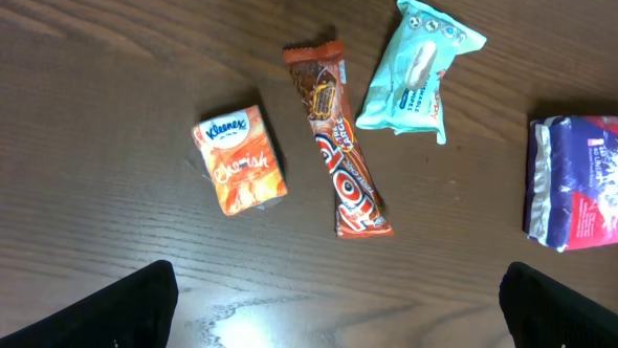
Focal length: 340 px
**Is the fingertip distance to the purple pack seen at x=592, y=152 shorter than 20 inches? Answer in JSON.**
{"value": true}

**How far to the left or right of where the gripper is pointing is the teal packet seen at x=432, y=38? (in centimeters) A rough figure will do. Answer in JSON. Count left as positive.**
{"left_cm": -8}

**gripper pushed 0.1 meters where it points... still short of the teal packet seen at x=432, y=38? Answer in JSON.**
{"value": true}

